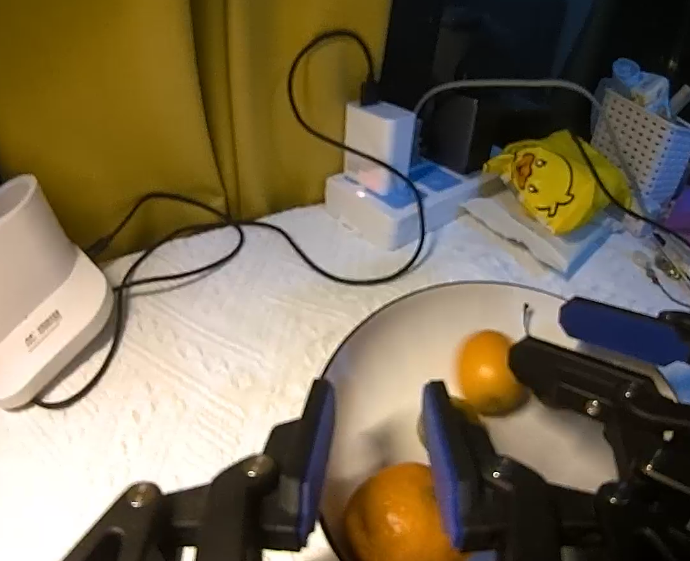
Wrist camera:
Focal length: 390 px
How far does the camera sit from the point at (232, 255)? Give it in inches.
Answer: ~9.8 inches.
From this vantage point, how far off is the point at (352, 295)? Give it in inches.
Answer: ~9.1 inches.
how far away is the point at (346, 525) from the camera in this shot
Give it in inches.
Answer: ~4.0 inches.
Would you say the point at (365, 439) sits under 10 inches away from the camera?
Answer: Yes.
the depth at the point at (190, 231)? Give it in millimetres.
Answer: ~268 millimetres.
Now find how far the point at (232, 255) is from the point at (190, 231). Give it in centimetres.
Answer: ~4.8 centimetres.
